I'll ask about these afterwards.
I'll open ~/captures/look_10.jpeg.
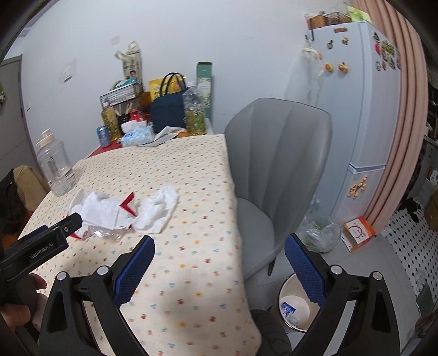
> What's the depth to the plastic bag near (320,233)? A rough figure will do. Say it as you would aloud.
Thirty-three inches
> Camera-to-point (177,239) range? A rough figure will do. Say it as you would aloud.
Ten inches
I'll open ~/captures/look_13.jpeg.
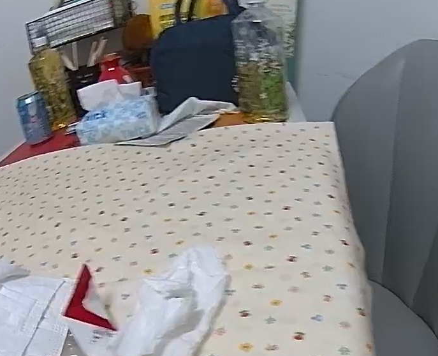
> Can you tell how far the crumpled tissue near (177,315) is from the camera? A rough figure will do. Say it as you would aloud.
Ten inches
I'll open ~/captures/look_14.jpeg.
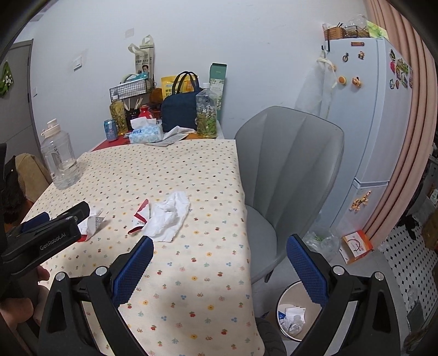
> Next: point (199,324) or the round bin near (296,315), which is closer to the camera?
Point (199,324)
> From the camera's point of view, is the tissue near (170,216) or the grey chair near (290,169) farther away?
The grey chair
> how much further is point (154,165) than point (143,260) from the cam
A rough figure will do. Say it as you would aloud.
Fifteen inches
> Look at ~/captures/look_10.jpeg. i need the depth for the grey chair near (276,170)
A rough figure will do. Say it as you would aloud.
Twenty-four inches
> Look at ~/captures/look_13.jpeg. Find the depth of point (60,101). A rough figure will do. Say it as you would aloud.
Thirty-five inches
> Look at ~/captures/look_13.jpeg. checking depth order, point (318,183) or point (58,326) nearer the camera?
Point (58,326)
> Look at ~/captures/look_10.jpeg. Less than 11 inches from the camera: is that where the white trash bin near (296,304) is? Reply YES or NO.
NO
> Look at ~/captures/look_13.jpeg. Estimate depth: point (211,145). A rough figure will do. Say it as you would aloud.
Twenty-three inches
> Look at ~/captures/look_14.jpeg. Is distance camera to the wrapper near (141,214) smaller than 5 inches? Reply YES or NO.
NO
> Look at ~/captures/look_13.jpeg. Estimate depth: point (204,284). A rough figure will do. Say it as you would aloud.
Twelve inches
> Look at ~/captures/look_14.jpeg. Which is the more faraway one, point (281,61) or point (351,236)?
Point (351,236)
